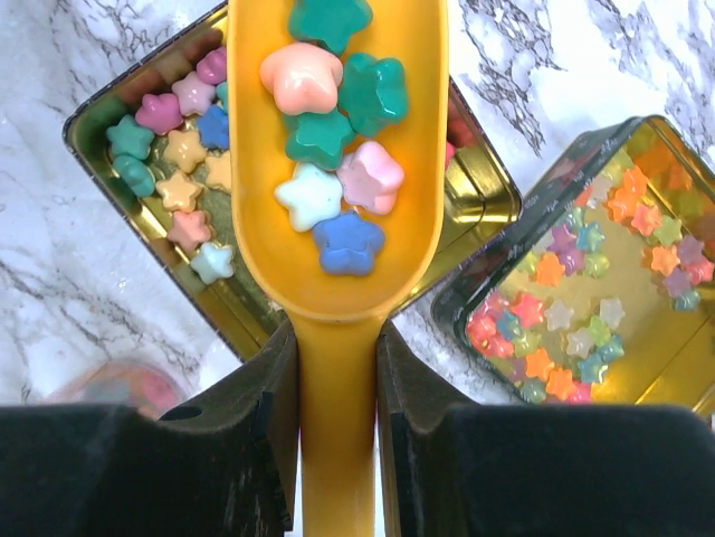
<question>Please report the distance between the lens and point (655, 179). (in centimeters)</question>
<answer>about 29.0 cm</answer>
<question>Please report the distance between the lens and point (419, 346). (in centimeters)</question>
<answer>about 29.3 cm</answer>
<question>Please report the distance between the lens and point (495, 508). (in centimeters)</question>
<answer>about 3.0 cm</answer>
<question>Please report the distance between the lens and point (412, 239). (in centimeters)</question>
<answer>about 12.9 cm</answer>
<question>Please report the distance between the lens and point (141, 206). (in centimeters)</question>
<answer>about 23.2 cm</answer>
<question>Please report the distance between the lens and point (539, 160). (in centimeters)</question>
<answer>about 29.1 cm</answer>
